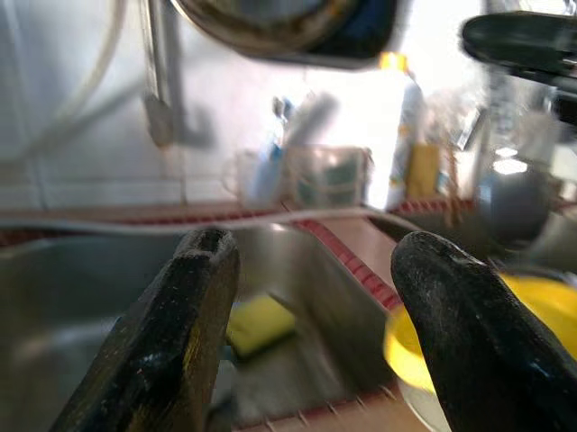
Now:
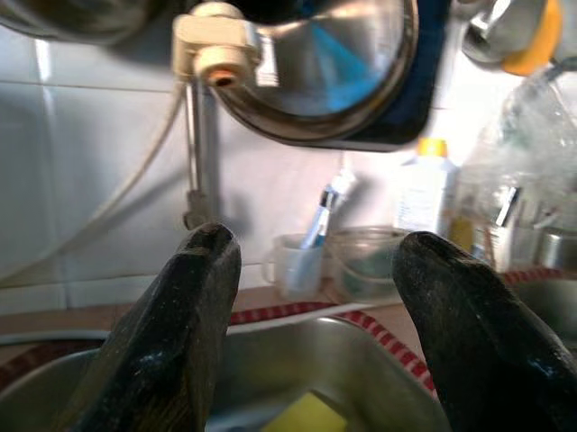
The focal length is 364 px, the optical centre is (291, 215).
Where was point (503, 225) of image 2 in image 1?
[466, 149]
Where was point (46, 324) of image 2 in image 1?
[20, 217]
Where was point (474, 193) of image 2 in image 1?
[439, 115]
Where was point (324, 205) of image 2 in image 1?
[278, 114]
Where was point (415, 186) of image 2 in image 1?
[374, 103]
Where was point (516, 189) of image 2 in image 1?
[479, 112]
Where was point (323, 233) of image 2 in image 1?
[281, 146]
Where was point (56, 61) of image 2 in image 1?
out of view
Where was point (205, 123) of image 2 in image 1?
[164, 31]
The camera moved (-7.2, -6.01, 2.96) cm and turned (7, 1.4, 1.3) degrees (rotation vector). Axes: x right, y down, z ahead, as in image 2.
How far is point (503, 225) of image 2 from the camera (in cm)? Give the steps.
In image 1: (466, 149)
Lens distortion: small
Without the rotation = (466, 149) rotated by (-7, -1.4, -1.3) degrees = (452, 191)
Parallax in x = 452 − 503 = -51 px
Pixels from centre = 452 − 291 = 161 px
Depth = (focal length × move right − pixels from centre × move ahead) / parallax = (364 × (-7.2) − 161 × 2.96) / (-51) = (-2620.8 − 476.56) / (-51) = -3097.36 / (-51) = 60.7 cm
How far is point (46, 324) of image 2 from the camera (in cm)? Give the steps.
In image 1: (20, 217)
Lens distortion: small
Without the rotation = (20, 217) rotated by (-7, -1.4, -1.3) degrees = (4, 269)
Parallax in y = 269 − 324 = -55 px
Pixels from centre = 269 − 215 = 54 px
Depth = (focal length × move down − pixels from centre × move ahead) / parallax = (364 × (-6.01) − 54 × 2.96) / (-55) = (-2187.64 − 159.84) / (-55) = -2347.48 / (-55) = 42.7 cm
